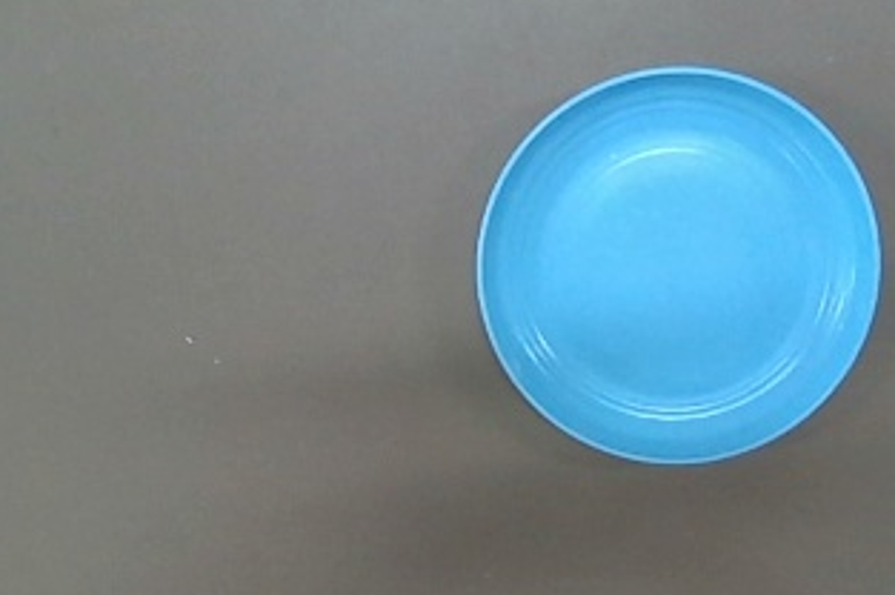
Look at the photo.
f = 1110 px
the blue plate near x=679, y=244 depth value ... 56.0 centimeters.
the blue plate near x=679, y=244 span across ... 19.6 centimeters.
